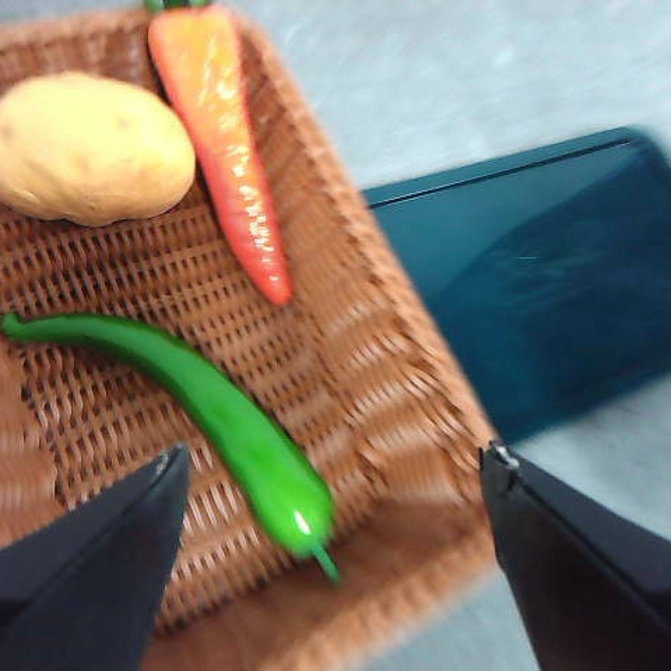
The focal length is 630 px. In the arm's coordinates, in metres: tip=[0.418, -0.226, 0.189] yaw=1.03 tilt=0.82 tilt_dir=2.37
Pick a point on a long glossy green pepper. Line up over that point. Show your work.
Long glossy green pepper: pixel (195, 403)
Where the gripper would land: (250, 551)
Offset right in the image ≈ -0.030 m
Offset up in the image ≈ 0.056 m
Image right, in the arm's axes = (cos(yaw), sin(yaw)) = (cos(1.03), sin(1.03)) = (0.515, 0.857)
Image up, in the arm's axes = (-sin(yaw), cos(yaw)) = (-0.857, 0.515)
Move = offset right × image right + offset up × image up = -0.030 × (0.515, 0.857) + 0.056 × (-0.857, 0.515) = (-0.063, 0.003) m
Goal = tip + move = (0.418, -0.226) + (-0.063, 0.003) = (0.355, -0.223) m
Length of the move = √((-0.063)² + 0.003²) = 0.063 m
Lined up before moving (within 0.02 m)? 0.063 ≥ 0.02, so no
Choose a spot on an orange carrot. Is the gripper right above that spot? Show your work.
Orange carrot: pixel (222, 133)
Where the gripper would land: (250, 551)
Offset right in the image ≈ -0.029 m
Offset up in the image ≈ 0.183 m
Image right, in the arm's axes = (cos(yaw), sin(yaw)) = (cos(1.03), sin(1.03)) = (0.515, 0.857)
Image up, in the arm's axes = (-sin(yaw), cos(yaw)) = (-0.857, 0.515)
Move = offset right × image right + offset up × image up = -0.029 × (0.515, 0.857) + 0.183 × (-0.857, 0.515) = (-0.172, 0.069) m
Goal = tip + move = (0.418, -0.226) + (-0.172, 0.069) = (0.246, -0.157) m
Length of the move = √((-0.172)² + 0.069²) = 0.185 m
Lined up (within 0.02 m)? 0.185 ≥ 0.02, so no
